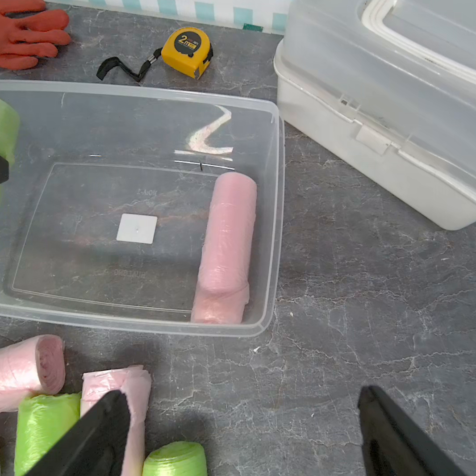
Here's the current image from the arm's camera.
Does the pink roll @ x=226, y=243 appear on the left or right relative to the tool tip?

left

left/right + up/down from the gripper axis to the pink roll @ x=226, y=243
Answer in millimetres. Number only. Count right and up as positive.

(-15, -39)

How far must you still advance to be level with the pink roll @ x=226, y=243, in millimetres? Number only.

192

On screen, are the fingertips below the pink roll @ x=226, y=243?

yes

